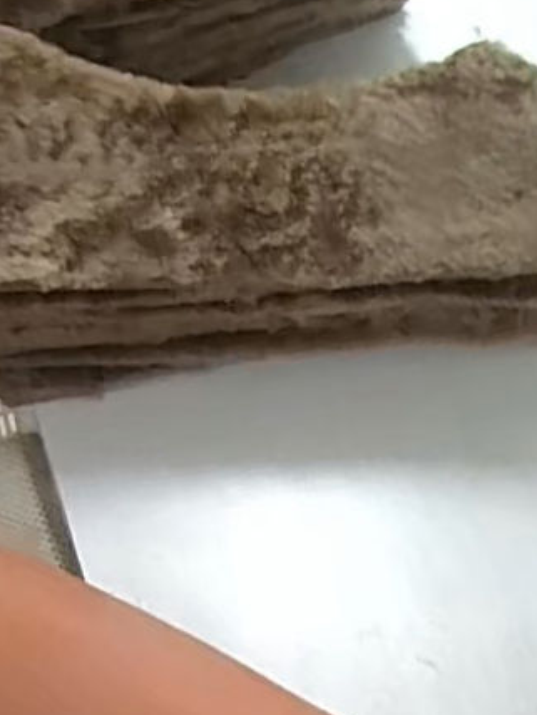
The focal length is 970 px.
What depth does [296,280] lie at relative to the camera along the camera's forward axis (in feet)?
1.406

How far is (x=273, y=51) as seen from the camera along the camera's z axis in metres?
0.640

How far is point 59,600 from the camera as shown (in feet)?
0.967

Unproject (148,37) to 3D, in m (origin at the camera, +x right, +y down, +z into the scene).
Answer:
(-0.071, -0.188, 0.574)

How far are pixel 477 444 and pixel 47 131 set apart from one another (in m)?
0.247

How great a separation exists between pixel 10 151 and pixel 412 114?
18.9 centimetres

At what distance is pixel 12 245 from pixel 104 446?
10.2cm

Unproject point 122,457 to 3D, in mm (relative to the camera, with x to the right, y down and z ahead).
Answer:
(-68, 47, 451)

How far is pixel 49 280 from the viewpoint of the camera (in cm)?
41.3

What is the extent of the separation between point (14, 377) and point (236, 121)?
16.1 cm

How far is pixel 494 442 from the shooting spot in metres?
0.460

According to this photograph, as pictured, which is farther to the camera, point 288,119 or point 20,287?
point 288,119

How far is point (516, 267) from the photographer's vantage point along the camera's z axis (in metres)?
0.429

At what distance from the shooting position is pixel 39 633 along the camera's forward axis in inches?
11.06

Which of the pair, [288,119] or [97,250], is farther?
[288,119]

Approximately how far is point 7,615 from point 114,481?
6.46 inches

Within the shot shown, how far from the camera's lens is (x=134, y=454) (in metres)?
0.452

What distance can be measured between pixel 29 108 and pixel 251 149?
105mm

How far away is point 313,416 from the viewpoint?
464mm

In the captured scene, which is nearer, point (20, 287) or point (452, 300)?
point (20, 287)

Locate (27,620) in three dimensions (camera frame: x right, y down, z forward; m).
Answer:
(-0.071, 0.078, 0.282)
